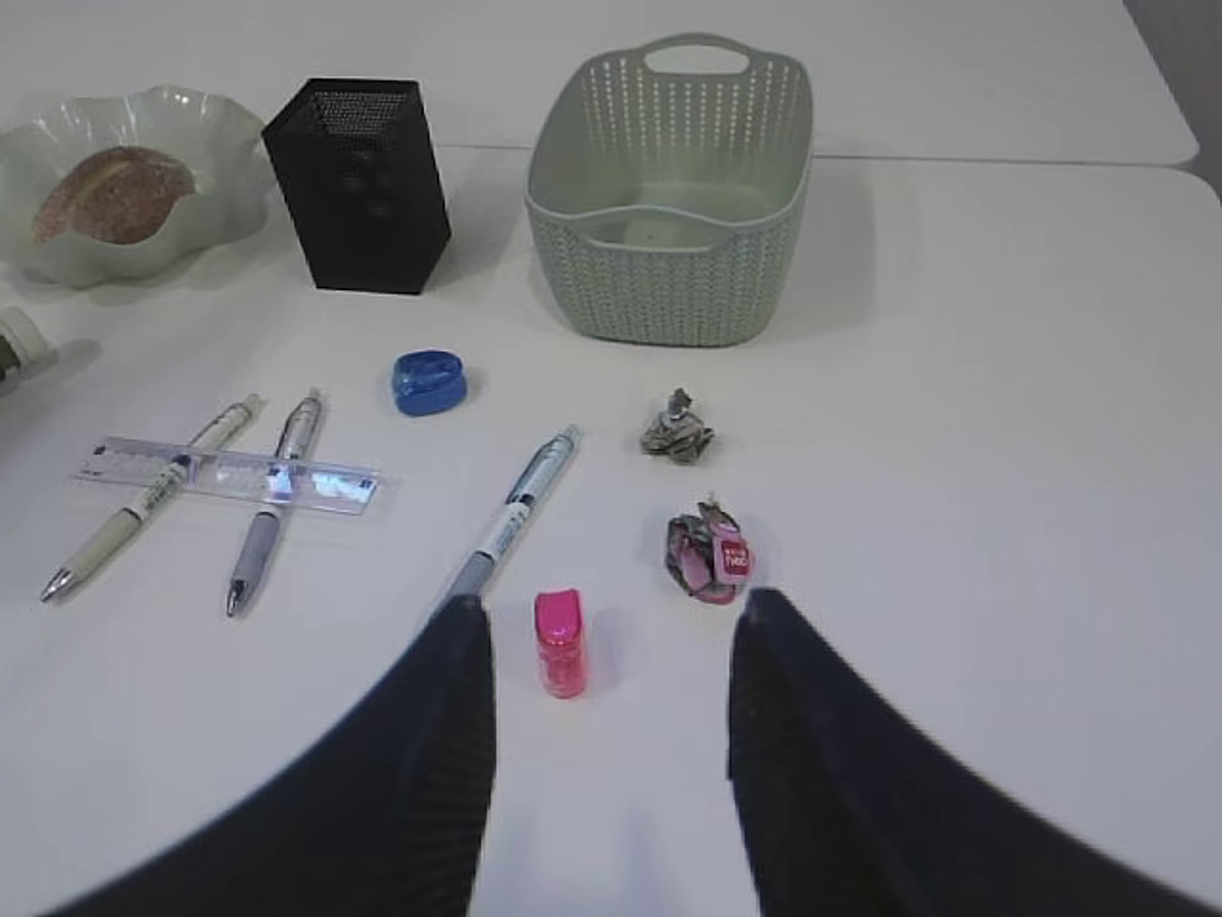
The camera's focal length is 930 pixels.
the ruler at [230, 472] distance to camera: 49 centimetres
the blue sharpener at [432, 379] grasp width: 4 centimetres
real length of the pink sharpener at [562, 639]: 4 centimetres
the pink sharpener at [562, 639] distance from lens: 37 centimetres
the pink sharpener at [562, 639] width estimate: 2 centimetres
